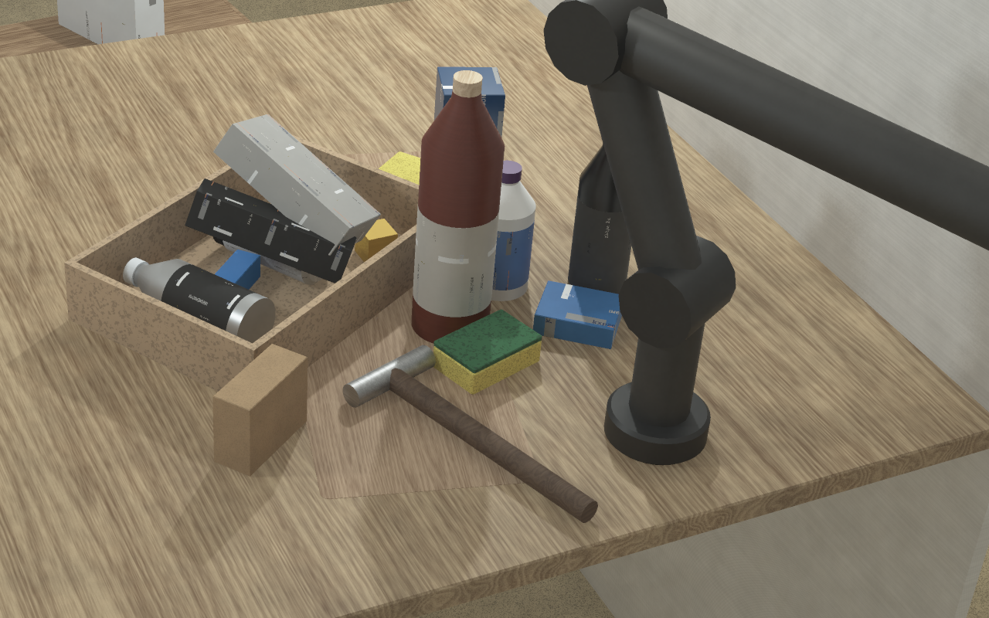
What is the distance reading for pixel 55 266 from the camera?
204.0cm

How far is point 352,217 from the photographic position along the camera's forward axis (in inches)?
77.40

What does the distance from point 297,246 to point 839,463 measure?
629mm

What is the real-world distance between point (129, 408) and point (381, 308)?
32.2 centimetres

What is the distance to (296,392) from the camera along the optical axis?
179.3cm

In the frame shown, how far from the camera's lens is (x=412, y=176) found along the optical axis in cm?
221.4

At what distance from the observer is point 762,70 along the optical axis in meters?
1.57

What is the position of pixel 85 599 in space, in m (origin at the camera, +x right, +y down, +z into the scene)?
(-0.370, 0.262, 1.605)

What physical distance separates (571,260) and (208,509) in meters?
0.55

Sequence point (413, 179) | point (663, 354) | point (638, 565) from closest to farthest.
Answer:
point (663, 354) → point (413, 179) → point (638, 565)

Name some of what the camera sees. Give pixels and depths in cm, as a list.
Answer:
- bottle [204,296]: 190.2 cm

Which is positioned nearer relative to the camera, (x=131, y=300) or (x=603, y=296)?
(x=131, y=300)

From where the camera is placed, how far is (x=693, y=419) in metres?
1.83

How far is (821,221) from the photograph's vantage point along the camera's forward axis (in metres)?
2.15

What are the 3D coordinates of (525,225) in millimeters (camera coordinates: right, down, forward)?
(35, -94, 2000)

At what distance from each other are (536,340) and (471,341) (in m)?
0.07

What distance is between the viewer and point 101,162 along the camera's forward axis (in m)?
2.24

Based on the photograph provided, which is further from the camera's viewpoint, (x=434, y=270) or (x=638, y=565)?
(x=638, y=565)
